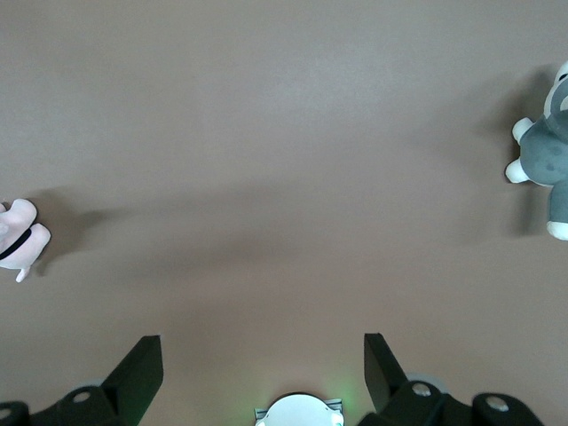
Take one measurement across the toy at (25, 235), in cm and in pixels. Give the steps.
Real size ≈ 14.4 cm
Endpoints: (25, 200), (25, 277)
Apparent size = 277 − 200 = 77 px
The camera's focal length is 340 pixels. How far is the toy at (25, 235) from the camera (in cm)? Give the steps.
Distance from the camera = focal length × real size ÷ apparent size = 340 × 14.4 ÷ 77 = 63.6 cm
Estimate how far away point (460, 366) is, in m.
0.708
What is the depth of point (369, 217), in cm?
63.1
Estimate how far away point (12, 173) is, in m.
0.602
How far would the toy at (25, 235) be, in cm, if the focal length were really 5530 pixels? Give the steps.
Distance from the camera = focal length × real size ÷ apparent size = 5530 × 14.4 ÷ 77 = 1034.2 cm
